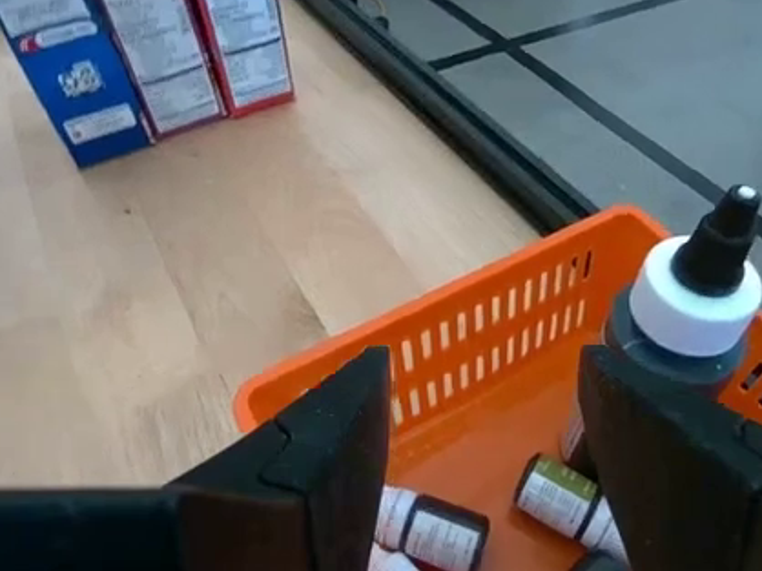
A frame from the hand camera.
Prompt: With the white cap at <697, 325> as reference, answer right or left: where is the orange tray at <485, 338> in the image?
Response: left

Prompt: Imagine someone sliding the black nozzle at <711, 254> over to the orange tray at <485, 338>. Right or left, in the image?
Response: left

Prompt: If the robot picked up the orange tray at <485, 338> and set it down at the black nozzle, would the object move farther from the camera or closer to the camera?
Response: closer

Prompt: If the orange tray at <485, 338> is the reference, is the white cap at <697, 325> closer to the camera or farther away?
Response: closer

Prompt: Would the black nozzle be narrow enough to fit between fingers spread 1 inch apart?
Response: yes

